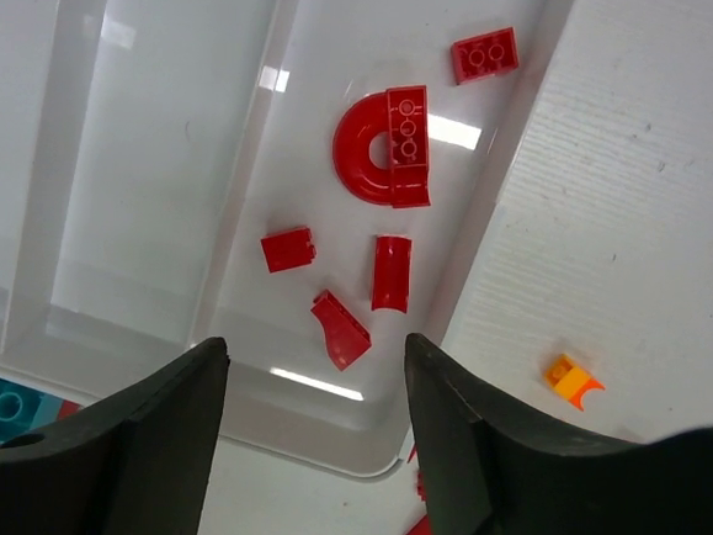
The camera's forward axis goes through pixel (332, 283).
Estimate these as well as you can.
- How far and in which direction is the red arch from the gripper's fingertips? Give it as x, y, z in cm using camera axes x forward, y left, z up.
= (6.0, -1.8, 7.3)
